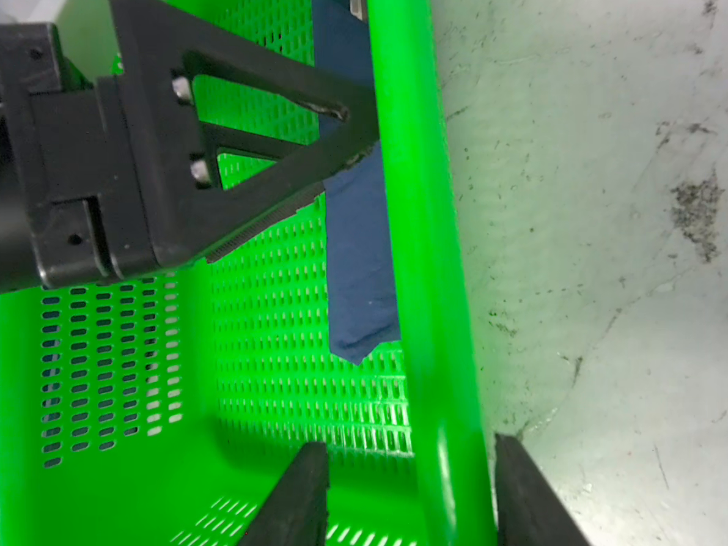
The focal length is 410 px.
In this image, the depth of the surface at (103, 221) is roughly 0.11 meters.
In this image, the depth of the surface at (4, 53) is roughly 0.11 meters.
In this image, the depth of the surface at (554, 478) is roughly 0.17 meters.
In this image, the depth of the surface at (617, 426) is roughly 0.15 meters.
